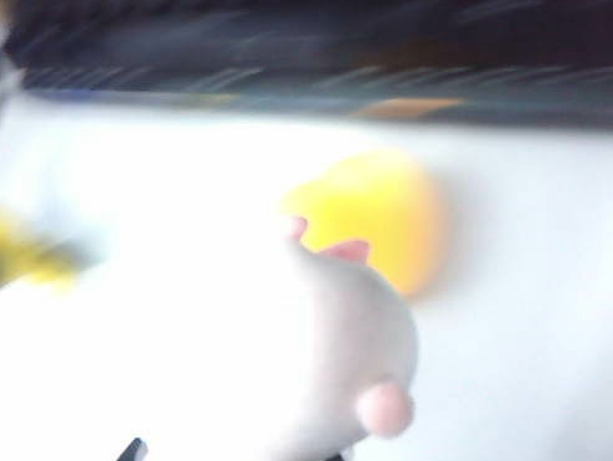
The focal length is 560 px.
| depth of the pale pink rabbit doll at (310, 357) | 7.6cm |
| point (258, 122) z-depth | 21.8cm |
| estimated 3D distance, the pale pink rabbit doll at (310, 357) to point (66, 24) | 22.6cm |
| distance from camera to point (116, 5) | 22.4cm |
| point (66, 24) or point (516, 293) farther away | Point (66, 24) |
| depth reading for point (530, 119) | 17.1cm |
